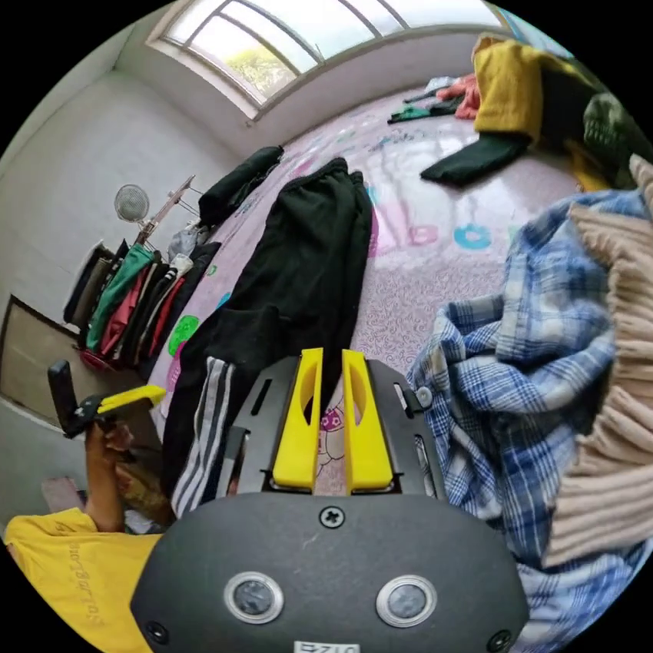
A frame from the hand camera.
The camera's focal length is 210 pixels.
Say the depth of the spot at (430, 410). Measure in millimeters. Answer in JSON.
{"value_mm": 156}
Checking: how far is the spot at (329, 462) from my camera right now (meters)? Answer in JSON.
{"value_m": 0.195}
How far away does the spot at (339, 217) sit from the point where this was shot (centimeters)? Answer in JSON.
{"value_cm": 35.1}
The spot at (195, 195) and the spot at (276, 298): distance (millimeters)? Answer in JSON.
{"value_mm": 2176}
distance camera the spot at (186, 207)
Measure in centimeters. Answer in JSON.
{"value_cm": 174.4}
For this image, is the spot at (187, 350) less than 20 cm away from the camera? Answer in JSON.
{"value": false}
